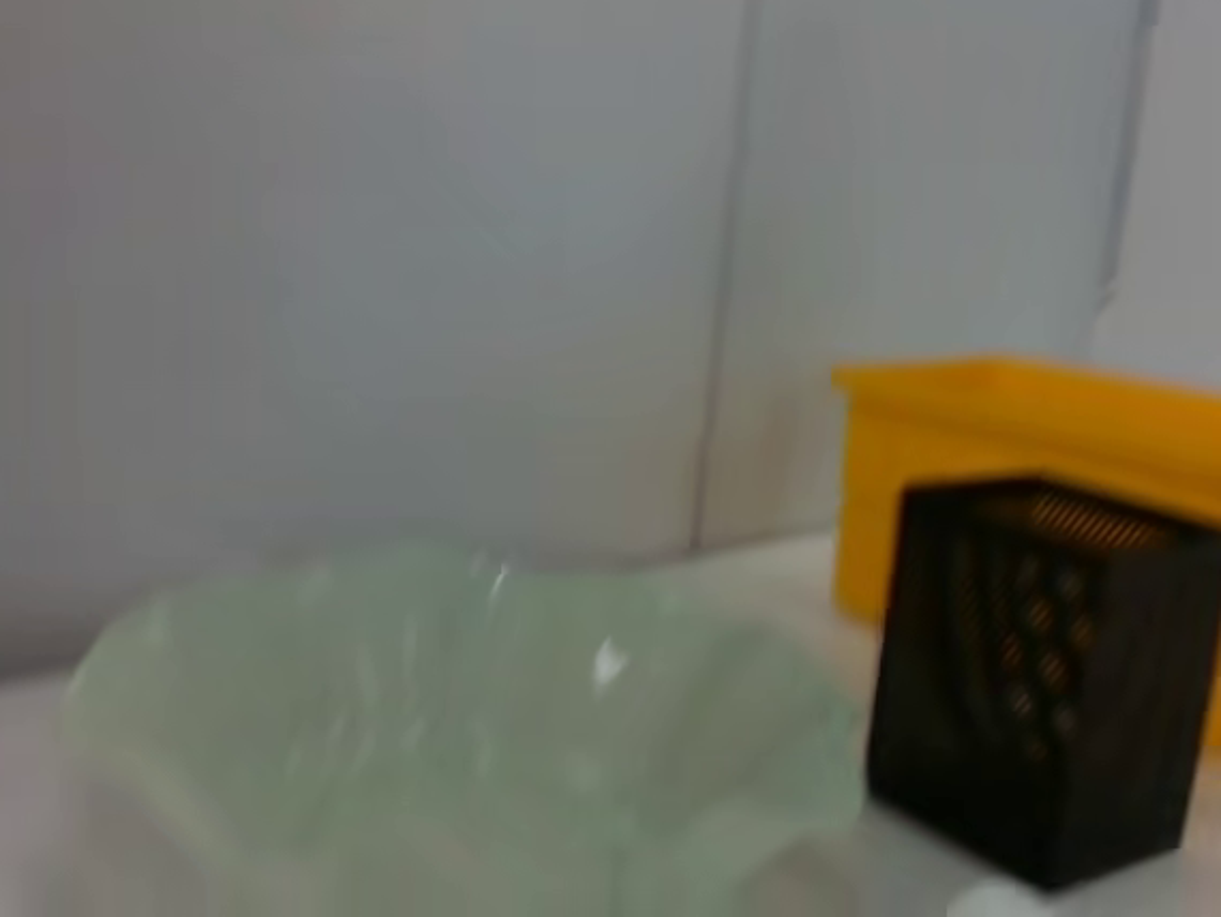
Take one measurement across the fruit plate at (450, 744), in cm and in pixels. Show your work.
Physical size ≈ 21.1 cm
Edge pixels: (65, 730), (862, 730)
Size in the image = 862 - 65 = 797 px
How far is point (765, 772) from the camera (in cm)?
38.1
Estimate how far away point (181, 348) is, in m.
0.49
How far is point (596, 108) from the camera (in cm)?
59.1
